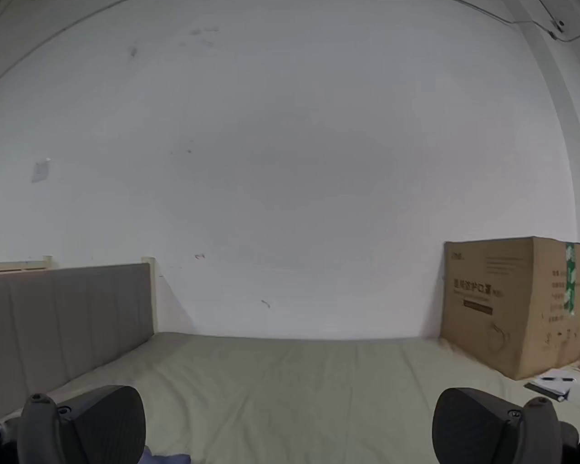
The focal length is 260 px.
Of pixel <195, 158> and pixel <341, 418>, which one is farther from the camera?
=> pixel <195, 158>
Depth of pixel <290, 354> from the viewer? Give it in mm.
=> 952
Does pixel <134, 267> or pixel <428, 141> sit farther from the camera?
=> pixel <428, 141>
